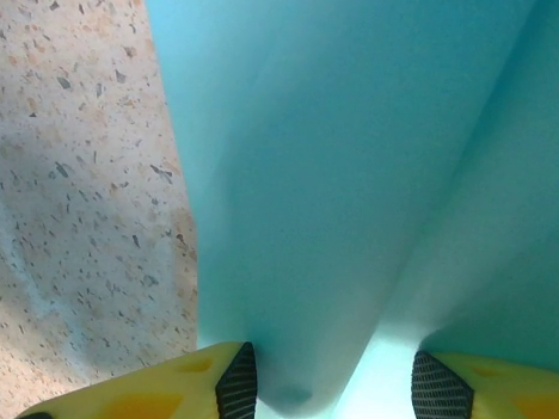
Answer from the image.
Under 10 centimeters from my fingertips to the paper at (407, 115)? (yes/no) Yes.
